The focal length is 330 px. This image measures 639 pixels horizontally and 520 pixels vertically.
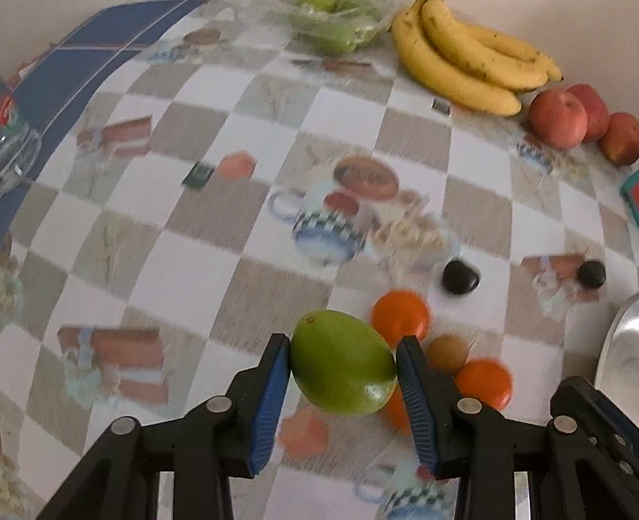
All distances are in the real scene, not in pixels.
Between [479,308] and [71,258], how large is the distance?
0.321m

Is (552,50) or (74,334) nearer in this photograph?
(74,334)

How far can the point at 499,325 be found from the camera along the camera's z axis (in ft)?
0.709

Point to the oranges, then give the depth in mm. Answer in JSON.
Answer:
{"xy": [399, 318], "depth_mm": 186}

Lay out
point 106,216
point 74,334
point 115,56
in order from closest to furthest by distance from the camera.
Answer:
point 74,334 < point 106,216 < point 115,56

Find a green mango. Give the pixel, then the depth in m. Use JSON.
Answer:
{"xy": [341, 364], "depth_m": 0.107}

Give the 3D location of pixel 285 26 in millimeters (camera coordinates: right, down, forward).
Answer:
(-48, -298, 343)

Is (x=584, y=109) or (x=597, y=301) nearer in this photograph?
(x=597, y=301)

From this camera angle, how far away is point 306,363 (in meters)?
0.111

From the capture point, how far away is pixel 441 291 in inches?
8.82

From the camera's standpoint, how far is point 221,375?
0.192 metres

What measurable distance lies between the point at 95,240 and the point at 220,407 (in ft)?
0.708

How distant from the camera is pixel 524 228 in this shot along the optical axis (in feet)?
0.817

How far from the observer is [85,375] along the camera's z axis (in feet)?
0.589

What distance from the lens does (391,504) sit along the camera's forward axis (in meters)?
0.164

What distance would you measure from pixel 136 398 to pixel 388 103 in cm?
32.5

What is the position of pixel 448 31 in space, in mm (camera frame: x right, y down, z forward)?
(129, -235, 260)

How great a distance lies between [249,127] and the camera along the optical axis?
10.53 inches

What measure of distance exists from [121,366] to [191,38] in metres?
0.381

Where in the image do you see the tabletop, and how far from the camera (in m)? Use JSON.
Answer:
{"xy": [206, 221], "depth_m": 0.232}
